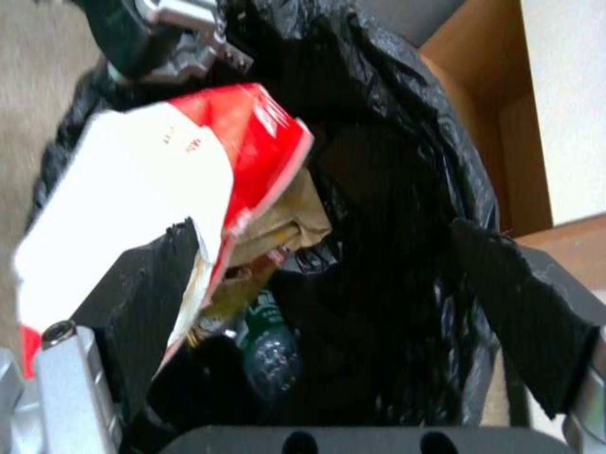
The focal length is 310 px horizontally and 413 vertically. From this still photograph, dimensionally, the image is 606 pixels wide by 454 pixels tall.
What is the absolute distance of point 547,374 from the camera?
0.261 ft

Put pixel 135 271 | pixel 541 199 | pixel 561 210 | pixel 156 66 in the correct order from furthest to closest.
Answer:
1. pixel 541 199
2. pixel 561 210
3. pixel 156 66
4. pixel 135 271

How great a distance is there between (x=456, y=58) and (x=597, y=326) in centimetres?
75.9

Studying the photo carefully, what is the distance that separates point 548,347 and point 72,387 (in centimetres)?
11.0

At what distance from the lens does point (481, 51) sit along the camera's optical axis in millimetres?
683

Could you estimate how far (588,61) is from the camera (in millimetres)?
405

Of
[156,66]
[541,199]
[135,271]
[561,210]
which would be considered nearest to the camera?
[135,271]

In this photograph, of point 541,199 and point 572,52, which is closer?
point 572,52

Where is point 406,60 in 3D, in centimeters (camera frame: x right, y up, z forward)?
(6.8, 8.2, 20.0)

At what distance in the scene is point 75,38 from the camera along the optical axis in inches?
16.90

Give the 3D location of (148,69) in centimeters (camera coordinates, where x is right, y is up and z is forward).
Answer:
(-10.5, 8.0, 20.7)

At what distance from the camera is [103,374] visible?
6.7cm

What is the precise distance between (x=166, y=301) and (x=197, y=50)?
16.5 cm

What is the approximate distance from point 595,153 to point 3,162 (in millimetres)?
732

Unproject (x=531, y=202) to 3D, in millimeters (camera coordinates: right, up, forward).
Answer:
(520, 42, 693)

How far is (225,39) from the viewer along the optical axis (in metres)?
0.218

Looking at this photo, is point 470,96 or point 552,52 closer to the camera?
point 552,52

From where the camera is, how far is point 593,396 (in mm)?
69

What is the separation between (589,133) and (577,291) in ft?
1.459

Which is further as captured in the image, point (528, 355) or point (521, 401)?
point (521, 401)

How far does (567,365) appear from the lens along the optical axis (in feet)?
0.242

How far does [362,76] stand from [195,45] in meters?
0.117

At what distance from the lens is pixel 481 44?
0.669 m
